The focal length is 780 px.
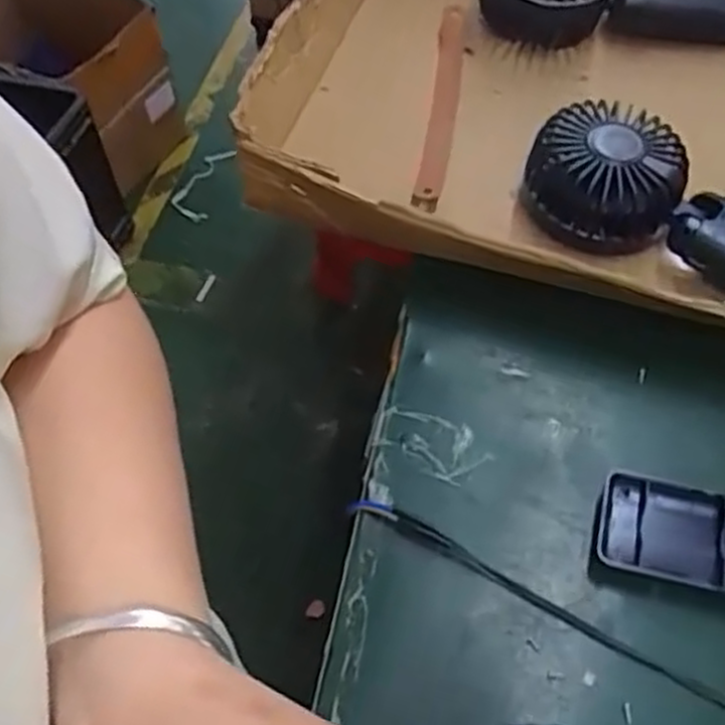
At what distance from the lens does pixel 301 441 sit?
3.960 feet

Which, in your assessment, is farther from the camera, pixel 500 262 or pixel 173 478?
pixel 500 262

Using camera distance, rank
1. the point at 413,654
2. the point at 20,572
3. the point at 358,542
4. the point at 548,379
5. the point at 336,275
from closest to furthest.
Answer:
1. the point at 20,572
2. the point at 413,654
3. the point at 358,542
4. the point at 548,379
5. the point at 336,275

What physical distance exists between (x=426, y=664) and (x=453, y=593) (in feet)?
0.10

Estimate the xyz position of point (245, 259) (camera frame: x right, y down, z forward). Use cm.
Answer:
(-21.0, -18.6, 142.3)

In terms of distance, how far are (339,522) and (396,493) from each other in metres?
0.82

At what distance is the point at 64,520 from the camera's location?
27.2 cm

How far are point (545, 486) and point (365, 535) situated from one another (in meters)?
0.09

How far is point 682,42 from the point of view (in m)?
0.53

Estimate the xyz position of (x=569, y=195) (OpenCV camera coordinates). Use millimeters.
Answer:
(110, -88, 407)

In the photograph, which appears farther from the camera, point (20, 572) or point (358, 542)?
point (358, 542)

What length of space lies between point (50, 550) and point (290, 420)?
0.96 metres

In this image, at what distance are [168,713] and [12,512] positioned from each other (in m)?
0.08

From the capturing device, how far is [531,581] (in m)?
0.33

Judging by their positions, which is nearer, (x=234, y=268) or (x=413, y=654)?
(x=413, y=654)

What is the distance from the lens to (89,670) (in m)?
0.24

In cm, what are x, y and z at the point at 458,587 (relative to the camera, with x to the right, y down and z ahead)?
(4.1, 9.6, 32.7)

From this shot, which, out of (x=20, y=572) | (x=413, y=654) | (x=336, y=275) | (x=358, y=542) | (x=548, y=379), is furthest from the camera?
(x=336, y=275)

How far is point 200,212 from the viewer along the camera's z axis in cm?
144.2

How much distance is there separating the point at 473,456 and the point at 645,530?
82 millimetres

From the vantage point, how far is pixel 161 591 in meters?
0.27

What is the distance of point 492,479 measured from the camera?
35.5 cm

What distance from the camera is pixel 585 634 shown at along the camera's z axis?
1.025ft
